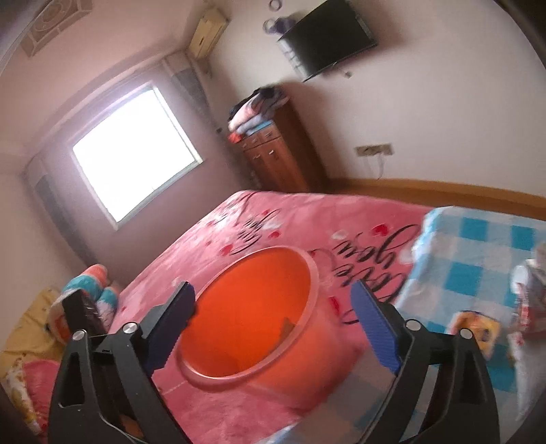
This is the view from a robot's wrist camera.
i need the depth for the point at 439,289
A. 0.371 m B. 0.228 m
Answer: B. 0.228 m
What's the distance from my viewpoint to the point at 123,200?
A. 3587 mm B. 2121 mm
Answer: B. 2121 mm
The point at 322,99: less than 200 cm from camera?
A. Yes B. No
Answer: A. Yes
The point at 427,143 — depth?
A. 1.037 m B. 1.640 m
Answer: A. 1.037 m
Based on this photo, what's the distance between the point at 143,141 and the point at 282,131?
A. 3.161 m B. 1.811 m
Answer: B. 1.811 m
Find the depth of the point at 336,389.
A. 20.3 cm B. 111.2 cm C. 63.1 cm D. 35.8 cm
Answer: A. 20.3 cm
